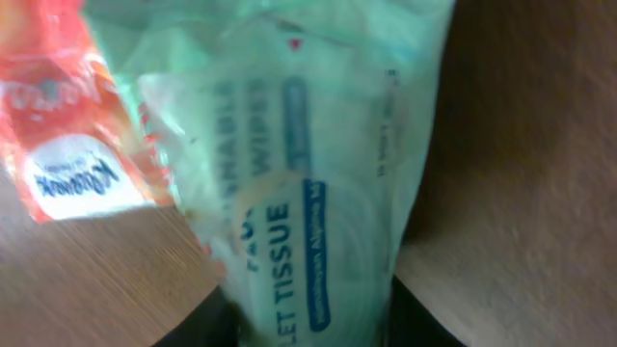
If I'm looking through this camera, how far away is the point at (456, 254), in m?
0.095
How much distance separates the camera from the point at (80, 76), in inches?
3.5
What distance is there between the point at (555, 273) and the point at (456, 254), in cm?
2.7
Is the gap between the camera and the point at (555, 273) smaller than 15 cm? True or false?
True.
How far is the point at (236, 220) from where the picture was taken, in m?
0.060
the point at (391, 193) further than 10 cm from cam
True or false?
False.
